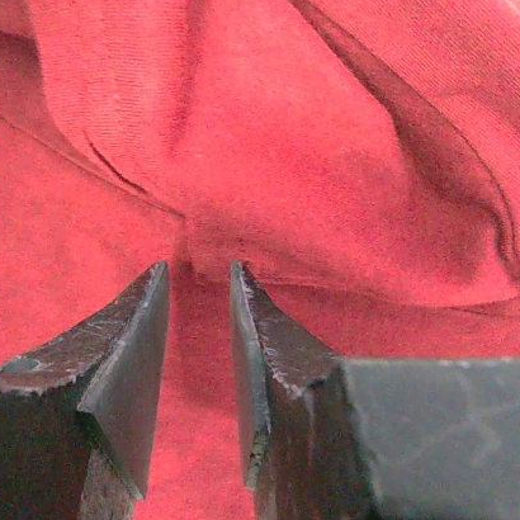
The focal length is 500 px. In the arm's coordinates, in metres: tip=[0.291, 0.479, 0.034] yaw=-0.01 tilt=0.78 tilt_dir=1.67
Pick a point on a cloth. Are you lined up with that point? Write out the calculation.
Cloth: at (55, 104)
Going straight down, the gripper lands at: (202, 272)
Error right in the image ≈ -0.033 m
Error up in the image ≈ 0.049 m
Image right, in the arm's axes = (cos(yaw), sin(yaw)) = (cos(-0.01), sin(-0.01)) = (1.000, -0.010)
Image up, in the arm's axes = (-sin(yaw), cos(yaw)) = (0.010, 1.000)
Move = error right * image right + error up * image up = -0.033 * (1.000, -0.010) + 0.049 * (0.010, 1.000) = (-0.033, 0.049) m
Goal = tip + move = (0.291, 0.479) + (-0.033, 0.049) = (0.258, 0.528) m
Length of the move = sqrt((-0.033)^2 + 0.049^2) = 0.059 m
Lined up (within 0.02 m)? 0.059 >= 0.02, so no
